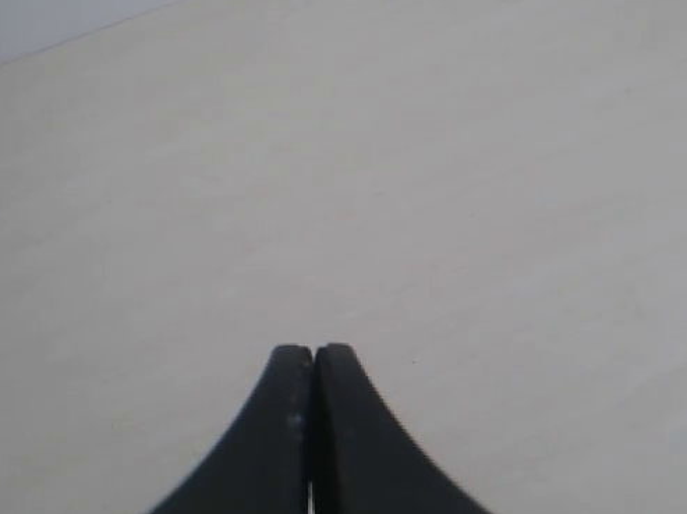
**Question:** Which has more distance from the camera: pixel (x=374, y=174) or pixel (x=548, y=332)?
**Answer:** Pixel (x=374, y=174).

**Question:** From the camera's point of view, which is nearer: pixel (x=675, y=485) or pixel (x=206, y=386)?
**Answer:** Pixel (x=675, y=485).

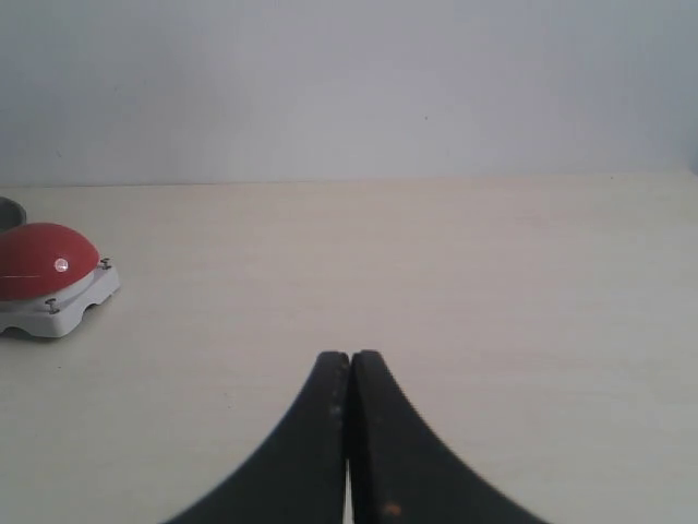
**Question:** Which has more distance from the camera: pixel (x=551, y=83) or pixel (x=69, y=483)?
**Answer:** Pixel (x=551, y=83).

